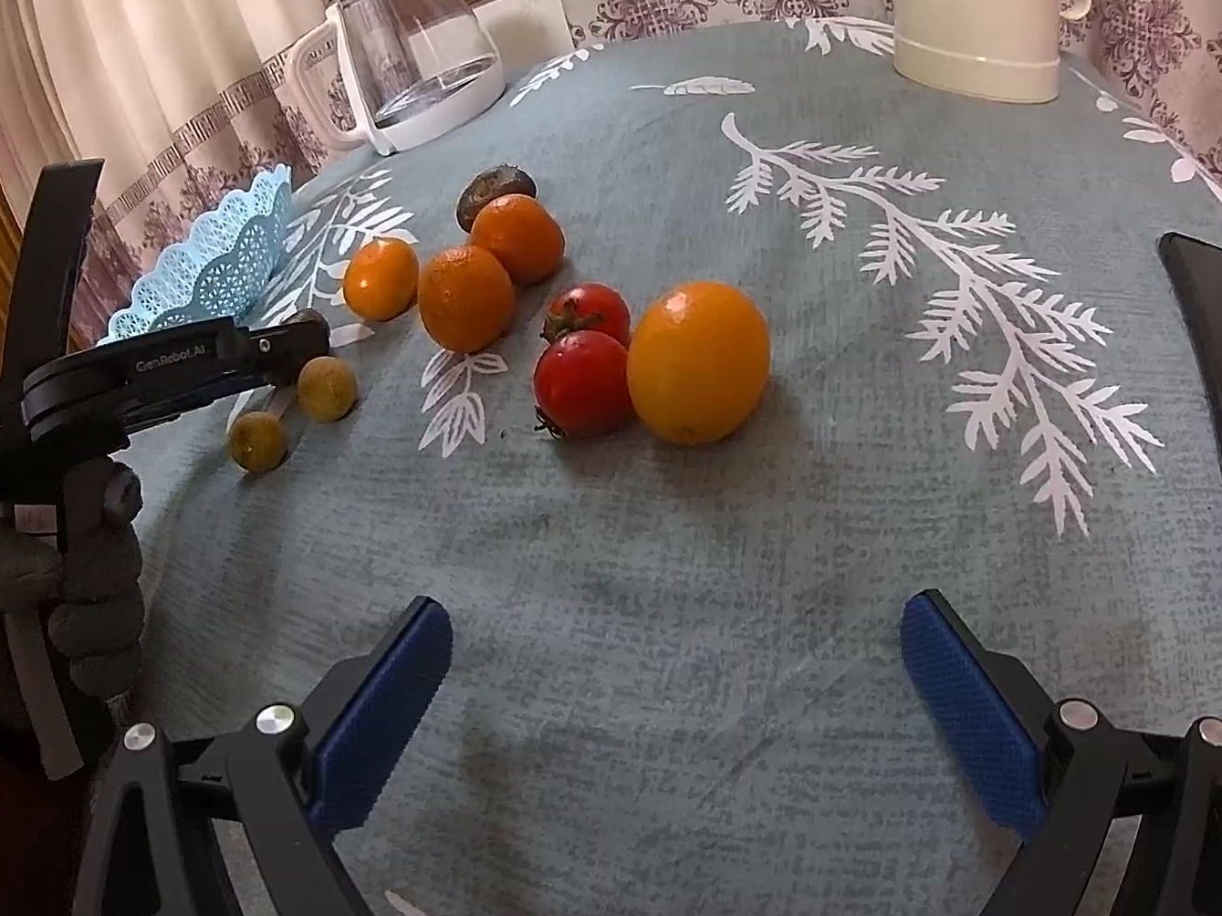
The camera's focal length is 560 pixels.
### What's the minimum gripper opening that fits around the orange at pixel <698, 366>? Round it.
About 4 centimetres.

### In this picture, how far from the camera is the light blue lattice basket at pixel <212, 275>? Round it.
24 centimetres or so.

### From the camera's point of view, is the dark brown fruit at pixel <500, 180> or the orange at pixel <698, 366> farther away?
My answer is the dark brown fruit.

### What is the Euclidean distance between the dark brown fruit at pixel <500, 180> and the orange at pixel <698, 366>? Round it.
About 19 centimetres.

